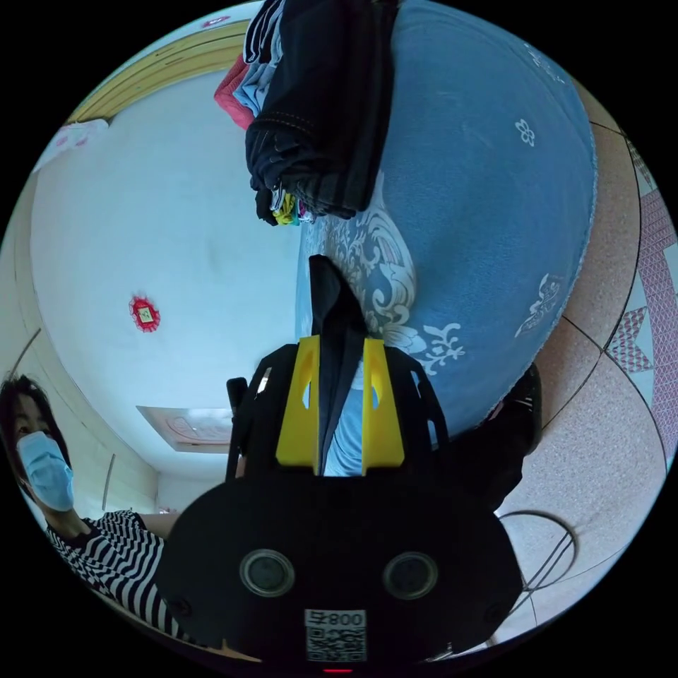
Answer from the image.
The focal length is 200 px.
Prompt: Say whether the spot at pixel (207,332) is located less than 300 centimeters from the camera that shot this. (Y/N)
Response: Y

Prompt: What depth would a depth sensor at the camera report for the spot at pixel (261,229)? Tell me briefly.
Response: That's 92.1 centimeters.

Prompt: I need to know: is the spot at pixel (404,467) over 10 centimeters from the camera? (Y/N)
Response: N

